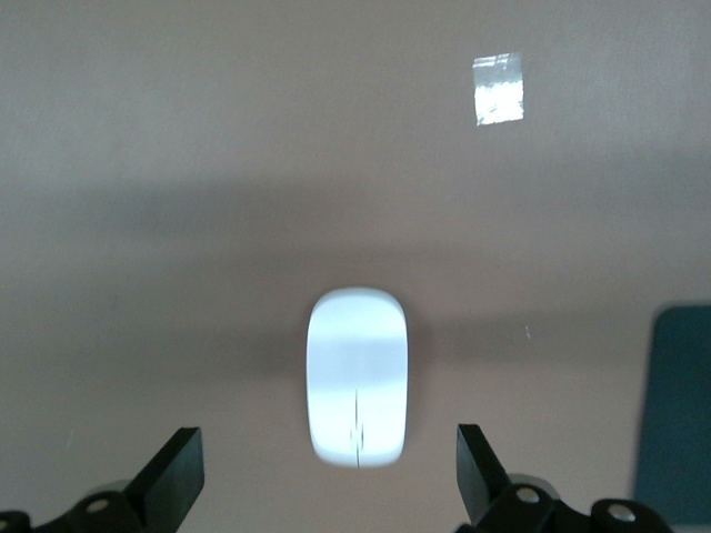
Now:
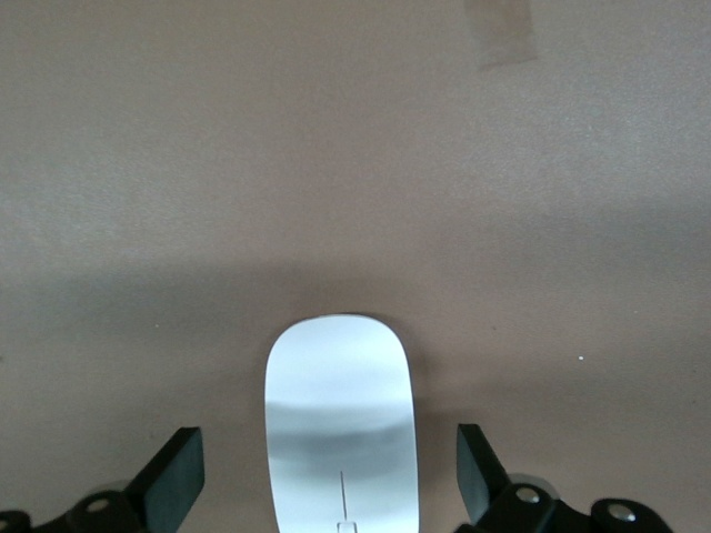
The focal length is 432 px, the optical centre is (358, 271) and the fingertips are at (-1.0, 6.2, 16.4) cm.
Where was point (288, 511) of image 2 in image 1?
[319, 417]
